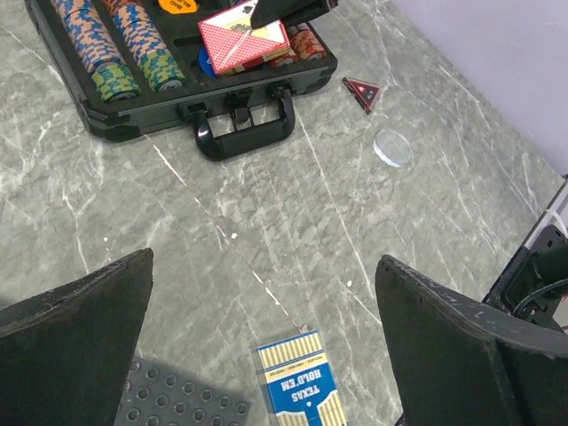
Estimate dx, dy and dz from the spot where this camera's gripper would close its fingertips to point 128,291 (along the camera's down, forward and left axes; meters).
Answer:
(0.008, -0.023, 0.043)

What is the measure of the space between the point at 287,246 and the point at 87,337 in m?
0.34

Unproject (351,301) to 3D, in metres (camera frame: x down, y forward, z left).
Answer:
(0.099, 0.431, -0.075)

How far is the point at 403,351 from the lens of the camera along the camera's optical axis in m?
0.12

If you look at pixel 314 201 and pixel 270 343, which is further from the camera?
pixel 314 201

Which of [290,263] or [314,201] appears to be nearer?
[290,263]

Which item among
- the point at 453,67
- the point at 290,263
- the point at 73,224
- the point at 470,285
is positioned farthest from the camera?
the point at 453,67

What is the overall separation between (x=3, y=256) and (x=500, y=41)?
32.20 inches

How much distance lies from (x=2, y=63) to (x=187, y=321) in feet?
1.13

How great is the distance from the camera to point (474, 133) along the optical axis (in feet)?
2.18

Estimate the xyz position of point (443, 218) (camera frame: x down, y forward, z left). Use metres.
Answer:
(0.008, 0.543, -0.225)

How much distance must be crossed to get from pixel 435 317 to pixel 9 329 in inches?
3.64

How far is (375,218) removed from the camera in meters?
0.50

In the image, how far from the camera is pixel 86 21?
1.271 feet

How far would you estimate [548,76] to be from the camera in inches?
26.59

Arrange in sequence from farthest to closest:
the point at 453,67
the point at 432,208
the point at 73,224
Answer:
1. the point at 453,67
2. the point at 432,208
3. the point at 73,224

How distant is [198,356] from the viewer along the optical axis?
349 millimetres

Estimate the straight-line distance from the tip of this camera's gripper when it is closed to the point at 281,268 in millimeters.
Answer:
273

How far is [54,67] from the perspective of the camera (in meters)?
0.43

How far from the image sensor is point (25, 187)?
1.179 feet

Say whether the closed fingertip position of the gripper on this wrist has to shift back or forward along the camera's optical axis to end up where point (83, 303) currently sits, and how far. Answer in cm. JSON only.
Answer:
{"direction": "back", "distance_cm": 5.2}

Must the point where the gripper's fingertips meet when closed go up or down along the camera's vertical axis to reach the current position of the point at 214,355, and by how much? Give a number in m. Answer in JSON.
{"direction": "down", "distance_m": 0.114}

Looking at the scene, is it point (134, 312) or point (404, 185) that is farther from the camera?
point (404, 185)

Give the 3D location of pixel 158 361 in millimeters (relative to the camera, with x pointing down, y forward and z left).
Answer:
(132, 335, 111)

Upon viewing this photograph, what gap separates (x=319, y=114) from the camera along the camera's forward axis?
0.55m

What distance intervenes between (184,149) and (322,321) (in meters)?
0.25

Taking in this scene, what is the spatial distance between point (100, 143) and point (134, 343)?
0.33 m
